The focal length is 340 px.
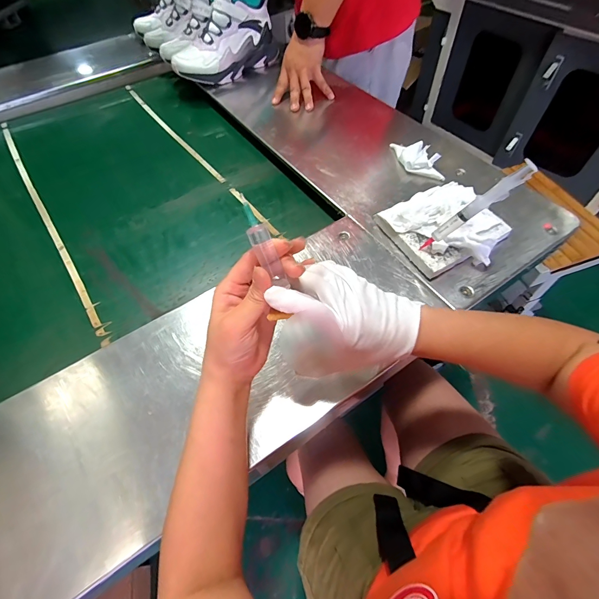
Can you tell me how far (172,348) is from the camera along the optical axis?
1.436 ft

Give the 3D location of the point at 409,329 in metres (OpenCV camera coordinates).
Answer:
(0.105, 0.029, 0.324)

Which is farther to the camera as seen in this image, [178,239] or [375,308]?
[178,239]

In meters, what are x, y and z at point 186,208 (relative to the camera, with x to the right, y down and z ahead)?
(-0.213, -0.171, 0.627)

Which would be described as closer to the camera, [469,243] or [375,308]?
[375,308]

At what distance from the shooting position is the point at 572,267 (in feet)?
2.689

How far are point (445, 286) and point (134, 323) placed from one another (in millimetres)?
454

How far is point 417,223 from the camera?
504mm

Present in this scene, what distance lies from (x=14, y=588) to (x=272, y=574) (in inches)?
30.67

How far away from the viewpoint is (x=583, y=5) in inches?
41.75

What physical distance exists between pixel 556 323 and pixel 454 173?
35.9 centimetres

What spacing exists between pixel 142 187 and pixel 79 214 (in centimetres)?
12.5

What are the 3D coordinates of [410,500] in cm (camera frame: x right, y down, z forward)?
(17.3, 31.3, 53.6)

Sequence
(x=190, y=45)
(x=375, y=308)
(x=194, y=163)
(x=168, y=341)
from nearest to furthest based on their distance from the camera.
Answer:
(x=375, y=308), (x=168, y=341), (x=194, y=163), (x=190, y=45)

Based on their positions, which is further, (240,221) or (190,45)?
(190,45)

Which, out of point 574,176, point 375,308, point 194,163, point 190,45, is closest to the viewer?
point 375,308

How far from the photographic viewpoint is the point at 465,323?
35.1cm

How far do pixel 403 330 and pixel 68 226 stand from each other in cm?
61.1

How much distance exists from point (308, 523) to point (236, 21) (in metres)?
1.020

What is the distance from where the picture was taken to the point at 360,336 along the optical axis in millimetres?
303

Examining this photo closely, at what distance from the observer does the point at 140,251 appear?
571mm

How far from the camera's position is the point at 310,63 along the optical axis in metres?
0.719

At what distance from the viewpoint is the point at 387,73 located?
2.919ft
